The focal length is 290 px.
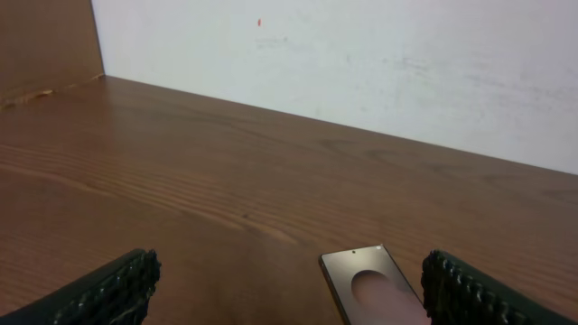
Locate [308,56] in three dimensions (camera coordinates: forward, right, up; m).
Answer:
(0.556, 0.032, 0.202)

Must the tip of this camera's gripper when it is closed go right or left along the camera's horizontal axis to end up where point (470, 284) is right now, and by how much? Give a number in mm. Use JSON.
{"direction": "right", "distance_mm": 48}

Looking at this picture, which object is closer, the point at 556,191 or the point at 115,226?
the point at 115,226

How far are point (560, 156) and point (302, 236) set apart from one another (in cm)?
57.5

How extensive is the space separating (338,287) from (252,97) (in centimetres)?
44.6

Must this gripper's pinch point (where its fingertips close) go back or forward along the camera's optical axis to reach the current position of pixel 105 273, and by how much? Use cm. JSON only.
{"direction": "back", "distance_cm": 1.9}

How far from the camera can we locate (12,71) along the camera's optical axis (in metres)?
0.47

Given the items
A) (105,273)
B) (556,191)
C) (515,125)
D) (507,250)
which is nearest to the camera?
(105,273)

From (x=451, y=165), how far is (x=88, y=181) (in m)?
0.57

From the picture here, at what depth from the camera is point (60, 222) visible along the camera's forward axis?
0.30 meters

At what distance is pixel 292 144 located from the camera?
507 mm

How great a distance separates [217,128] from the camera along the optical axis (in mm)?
519

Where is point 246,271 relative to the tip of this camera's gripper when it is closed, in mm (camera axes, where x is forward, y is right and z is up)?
(187, -43, -71)

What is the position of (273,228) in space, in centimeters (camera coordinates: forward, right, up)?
(33.4, -2.1, -7.5)

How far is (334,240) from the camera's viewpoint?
33.2 cm

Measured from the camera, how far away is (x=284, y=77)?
0.58 meters

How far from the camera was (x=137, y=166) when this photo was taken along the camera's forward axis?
0.40 metres

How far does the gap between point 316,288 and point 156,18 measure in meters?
0.58

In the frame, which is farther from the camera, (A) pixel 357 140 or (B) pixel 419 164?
(A) pixel 357 140

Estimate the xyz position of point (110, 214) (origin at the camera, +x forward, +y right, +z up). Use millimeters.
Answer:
(317, -197, -56)

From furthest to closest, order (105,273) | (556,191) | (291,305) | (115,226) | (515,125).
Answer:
(515,125) → (556,191) → (115,226) → (291,305) → (105,273)

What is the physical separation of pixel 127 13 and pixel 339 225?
57.8 centimetres

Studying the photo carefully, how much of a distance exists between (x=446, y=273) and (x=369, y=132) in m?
0.54

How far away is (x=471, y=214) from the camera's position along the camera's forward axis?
413 millimetres

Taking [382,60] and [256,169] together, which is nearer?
[256,169]

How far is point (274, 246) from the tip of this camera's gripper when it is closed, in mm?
225

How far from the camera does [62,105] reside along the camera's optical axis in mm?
512
